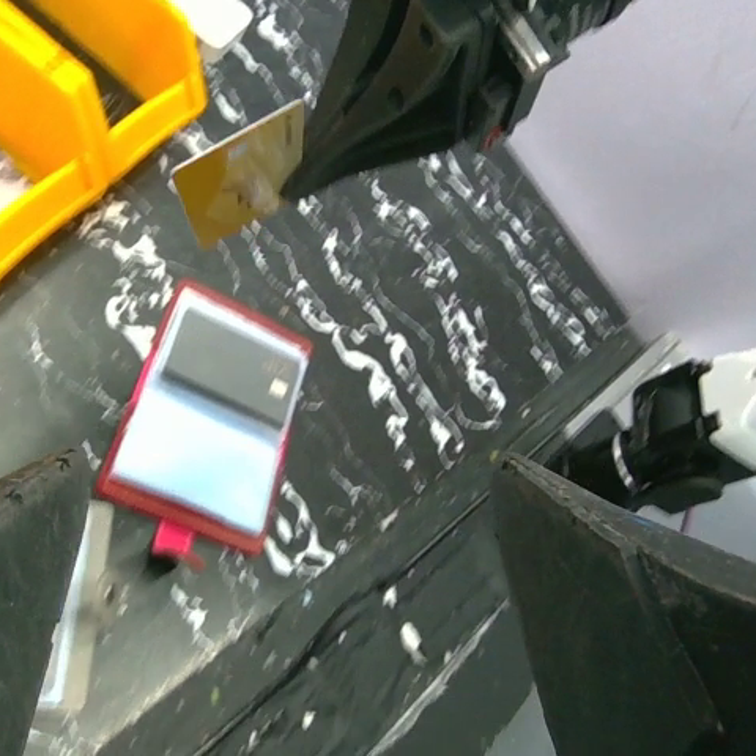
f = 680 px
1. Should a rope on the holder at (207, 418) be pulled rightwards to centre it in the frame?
yes
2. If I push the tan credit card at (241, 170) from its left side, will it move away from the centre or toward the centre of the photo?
toward the centre
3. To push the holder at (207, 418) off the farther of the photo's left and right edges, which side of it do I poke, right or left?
left
